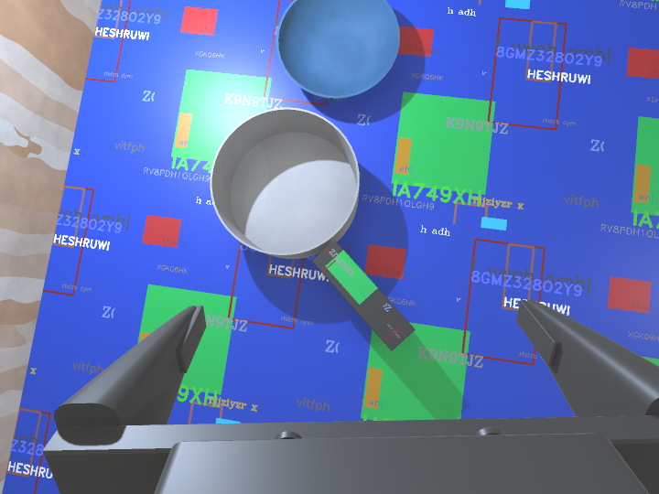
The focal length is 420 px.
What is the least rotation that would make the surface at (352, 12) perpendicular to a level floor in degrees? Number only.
50
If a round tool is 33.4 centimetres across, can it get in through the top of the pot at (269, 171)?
nope
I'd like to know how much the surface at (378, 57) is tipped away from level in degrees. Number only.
38
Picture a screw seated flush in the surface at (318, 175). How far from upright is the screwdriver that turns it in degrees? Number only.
0
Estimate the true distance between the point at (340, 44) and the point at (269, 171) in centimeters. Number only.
19.6
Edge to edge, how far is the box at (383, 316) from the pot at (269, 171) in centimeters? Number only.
0.4
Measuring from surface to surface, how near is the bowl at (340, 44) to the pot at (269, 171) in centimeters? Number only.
3.4
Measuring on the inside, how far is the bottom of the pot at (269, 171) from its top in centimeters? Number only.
6.9
